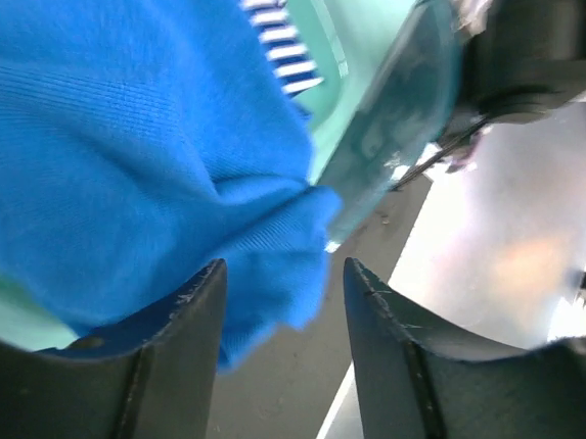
extra depth of the spot at pixel 420,118 over the spot at pixel 386,395: 20 cm.
estimated depth of the spot at pixel 583,38: 24 cm.
the spot at pixel 238,186 to the spot at pixel 583,38 straight line: 23 cm.
the spot at pixel 207,404 observed depth: 11 cm.
the spot at pixel 63,4 depth (from camera): 12 cm.
camera distance difference the spot at pixel 238,186 vs the spot at pixel 140,97: 5 cm.
